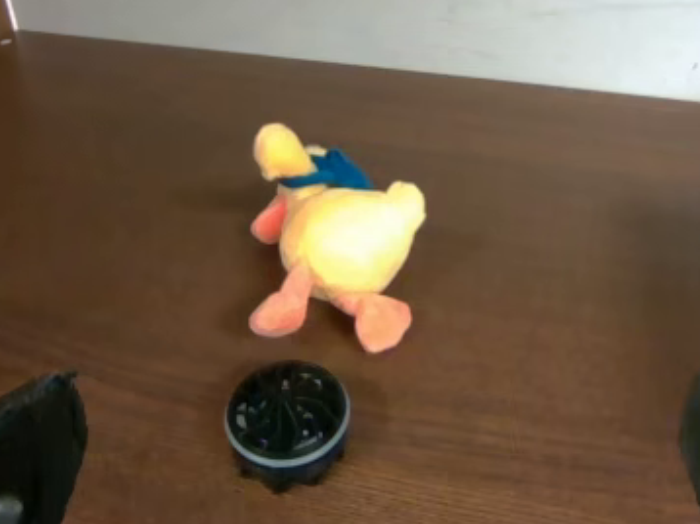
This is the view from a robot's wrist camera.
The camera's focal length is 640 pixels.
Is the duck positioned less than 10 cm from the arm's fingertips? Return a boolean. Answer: False
